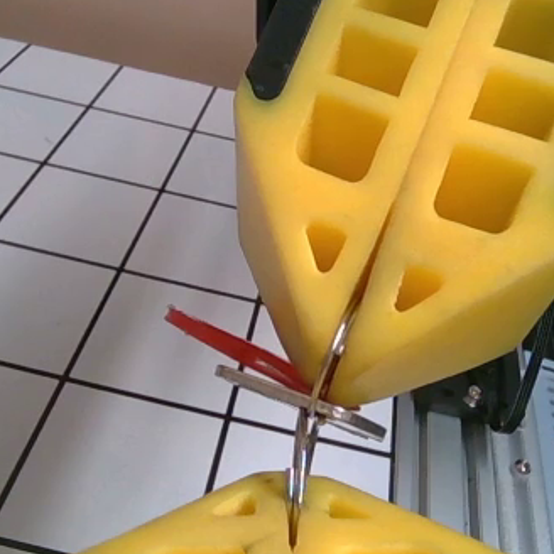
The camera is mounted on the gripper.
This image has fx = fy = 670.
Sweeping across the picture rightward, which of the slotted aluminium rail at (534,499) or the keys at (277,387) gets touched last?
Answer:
the slotted aluminium rail
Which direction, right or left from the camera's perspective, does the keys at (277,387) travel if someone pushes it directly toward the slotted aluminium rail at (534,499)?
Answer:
right
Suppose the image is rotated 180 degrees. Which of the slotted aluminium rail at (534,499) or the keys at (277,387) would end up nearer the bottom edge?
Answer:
the keys
